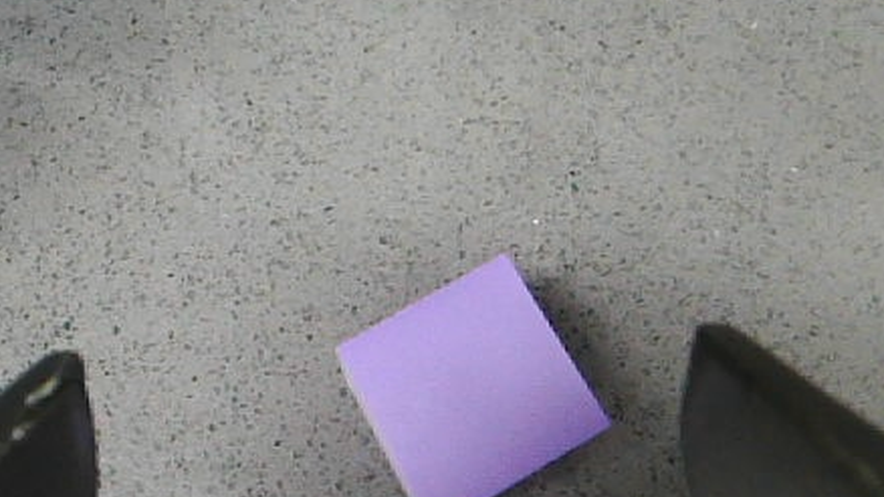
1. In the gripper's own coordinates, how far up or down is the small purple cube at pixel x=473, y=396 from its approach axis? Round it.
It's 10 cm down.
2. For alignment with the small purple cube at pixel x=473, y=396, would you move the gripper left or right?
Easy: right.
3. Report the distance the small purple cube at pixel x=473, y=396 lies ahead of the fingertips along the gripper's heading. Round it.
About 15 cm along the axis.
